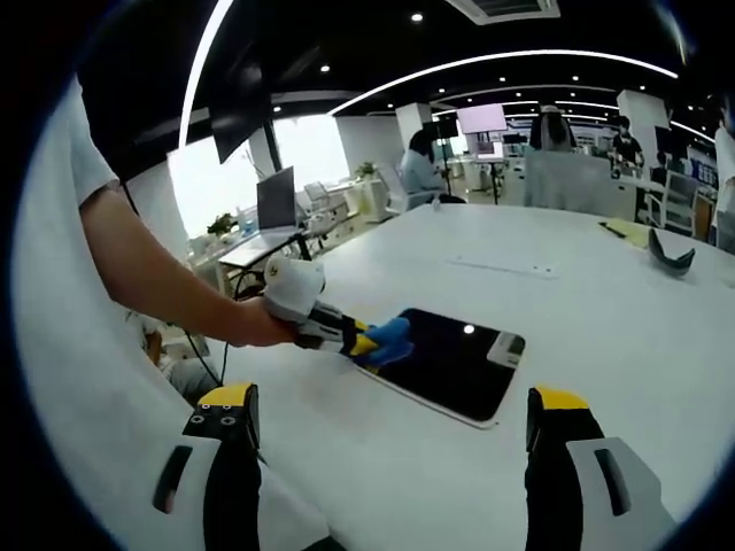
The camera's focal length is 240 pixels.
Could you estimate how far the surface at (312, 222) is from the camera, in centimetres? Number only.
373.1

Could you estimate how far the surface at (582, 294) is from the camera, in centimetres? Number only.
35.7

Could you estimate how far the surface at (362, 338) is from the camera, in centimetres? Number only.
35.2

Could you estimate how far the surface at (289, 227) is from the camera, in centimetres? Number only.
84.3

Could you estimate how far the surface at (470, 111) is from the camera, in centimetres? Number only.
240.4

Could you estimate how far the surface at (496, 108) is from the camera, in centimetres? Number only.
214.4

